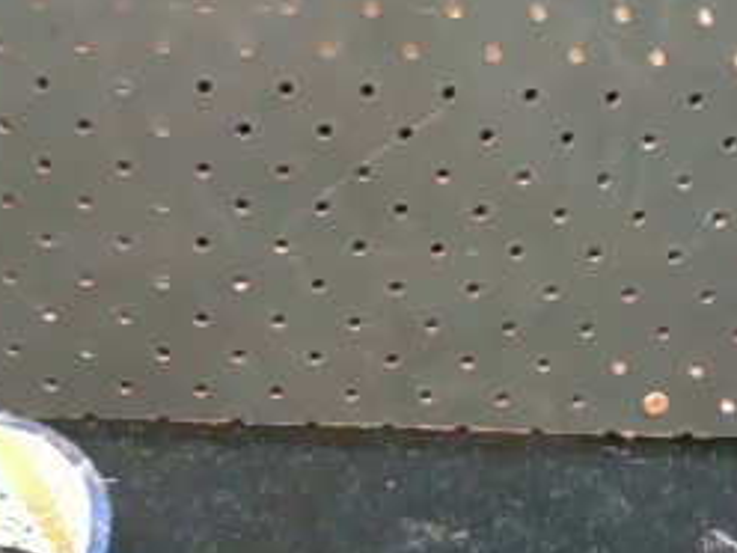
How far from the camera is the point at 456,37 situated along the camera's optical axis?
30.0 cm

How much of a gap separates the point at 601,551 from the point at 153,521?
137 millimetres

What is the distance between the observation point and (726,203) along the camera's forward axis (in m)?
0.32

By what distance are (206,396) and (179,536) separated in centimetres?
5.4

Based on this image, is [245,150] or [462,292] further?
[462,292]

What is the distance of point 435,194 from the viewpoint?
0.32 meters

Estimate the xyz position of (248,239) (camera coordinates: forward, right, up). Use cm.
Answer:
(31.6, -4.0, 1.2)

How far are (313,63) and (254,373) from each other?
106 millimetres

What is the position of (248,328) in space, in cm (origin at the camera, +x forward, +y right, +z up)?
(32.6, -4.1, -1.7)

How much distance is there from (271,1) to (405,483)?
15.9cm

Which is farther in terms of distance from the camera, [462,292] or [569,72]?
[462,292]

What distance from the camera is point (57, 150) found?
0.30 metres

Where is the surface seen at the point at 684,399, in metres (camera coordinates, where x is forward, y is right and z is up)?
(0.344, 0.104, -0.041)

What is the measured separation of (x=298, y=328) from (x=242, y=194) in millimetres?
50

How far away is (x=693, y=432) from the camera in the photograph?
0.35 metres

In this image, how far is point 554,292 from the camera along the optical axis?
32.9cm

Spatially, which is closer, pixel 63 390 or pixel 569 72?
pixel 569 72

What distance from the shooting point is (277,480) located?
1.045ft

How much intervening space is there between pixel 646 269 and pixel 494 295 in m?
0.05

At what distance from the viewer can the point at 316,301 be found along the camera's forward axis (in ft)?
1.07

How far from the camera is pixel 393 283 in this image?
12.77 inches
